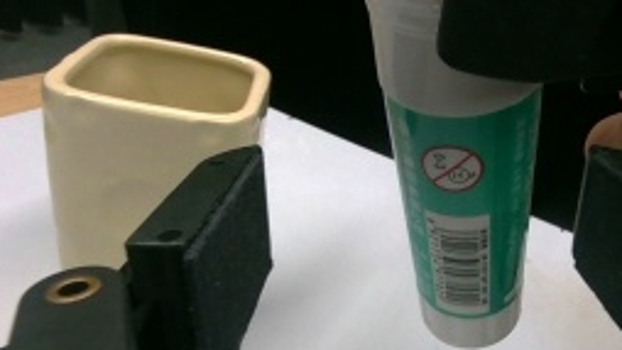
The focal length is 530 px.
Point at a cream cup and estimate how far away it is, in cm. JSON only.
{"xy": [143, 140], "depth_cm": 19.9}
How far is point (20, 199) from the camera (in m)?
0.305
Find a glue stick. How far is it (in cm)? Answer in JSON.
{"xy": [466, 209], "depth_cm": 9.5}
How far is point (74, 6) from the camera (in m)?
2.310
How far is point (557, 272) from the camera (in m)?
0.353
